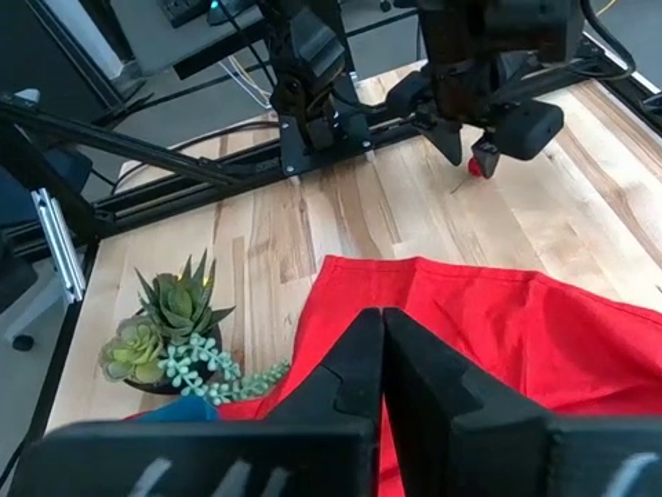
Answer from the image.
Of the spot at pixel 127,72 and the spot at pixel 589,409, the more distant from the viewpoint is the spot at pixel 127,72.
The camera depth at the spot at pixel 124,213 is 67 centimeters.
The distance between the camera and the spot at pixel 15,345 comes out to 175 centimeters.
